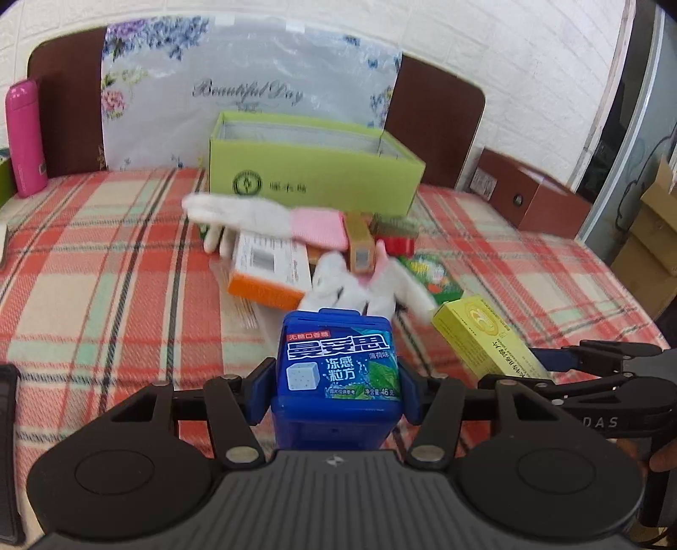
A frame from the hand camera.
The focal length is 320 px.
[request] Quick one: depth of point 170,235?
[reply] Roughly 310 mm.
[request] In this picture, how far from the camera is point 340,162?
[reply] Roughly 365 mm.
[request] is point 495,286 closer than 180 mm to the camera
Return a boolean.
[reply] False
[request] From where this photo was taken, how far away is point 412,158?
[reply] Roughly 418 mm.
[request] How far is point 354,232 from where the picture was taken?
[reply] Roughly 319 mm.
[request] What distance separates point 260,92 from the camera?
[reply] Roughly 412 mm.
